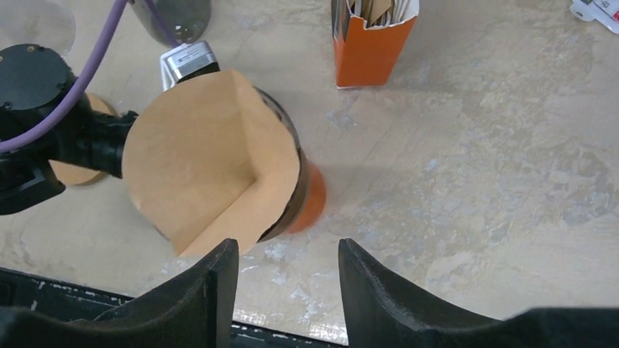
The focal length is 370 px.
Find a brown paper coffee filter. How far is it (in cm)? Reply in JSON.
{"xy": [212, 160], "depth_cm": 22.8}
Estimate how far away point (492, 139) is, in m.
0.378
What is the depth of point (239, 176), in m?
0.234
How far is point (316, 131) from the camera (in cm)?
41.7
